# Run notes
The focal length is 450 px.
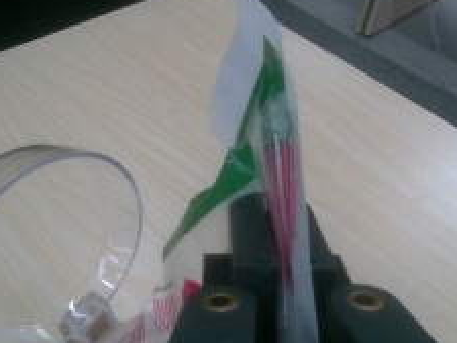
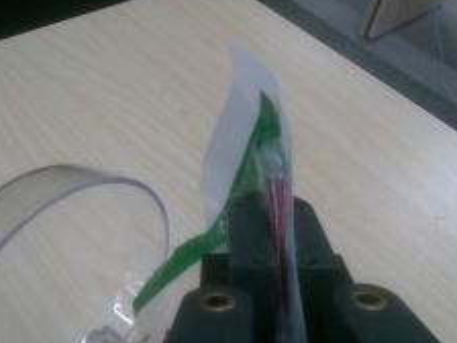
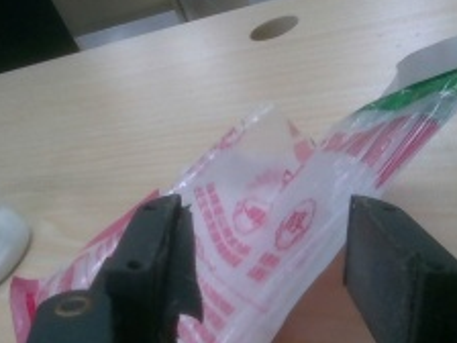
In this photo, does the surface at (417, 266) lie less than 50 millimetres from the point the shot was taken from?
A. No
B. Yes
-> A. No
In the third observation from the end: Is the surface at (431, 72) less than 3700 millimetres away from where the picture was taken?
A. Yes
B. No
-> A. Yes
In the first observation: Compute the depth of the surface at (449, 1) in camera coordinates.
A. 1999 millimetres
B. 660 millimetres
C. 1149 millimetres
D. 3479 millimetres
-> A. 1999 millimetres
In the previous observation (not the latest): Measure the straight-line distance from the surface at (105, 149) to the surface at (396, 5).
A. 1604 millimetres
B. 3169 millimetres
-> A. 1604 millimetres
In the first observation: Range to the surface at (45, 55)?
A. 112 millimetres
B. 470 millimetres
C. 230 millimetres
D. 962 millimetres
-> B. 470 millimetres
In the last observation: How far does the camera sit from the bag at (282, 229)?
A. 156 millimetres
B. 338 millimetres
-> A. 156 millimetres
